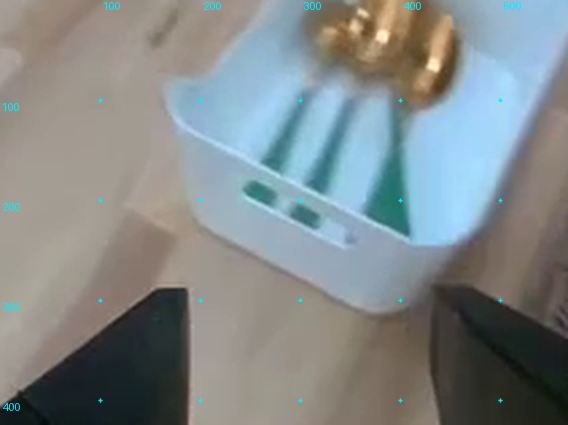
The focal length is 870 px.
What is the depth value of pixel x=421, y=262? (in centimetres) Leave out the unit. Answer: 34.5
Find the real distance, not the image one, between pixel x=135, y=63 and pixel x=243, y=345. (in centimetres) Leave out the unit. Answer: 17.5
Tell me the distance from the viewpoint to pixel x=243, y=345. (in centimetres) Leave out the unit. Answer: 39.3
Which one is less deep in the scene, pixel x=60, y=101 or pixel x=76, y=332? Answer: pixel x=76, y=332
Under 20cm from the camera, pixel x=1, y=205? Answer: No.
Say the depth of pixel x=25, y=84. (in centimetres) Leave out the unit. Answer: 45.8
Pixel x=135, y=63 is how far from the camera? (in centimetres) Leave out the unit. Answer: 47.3
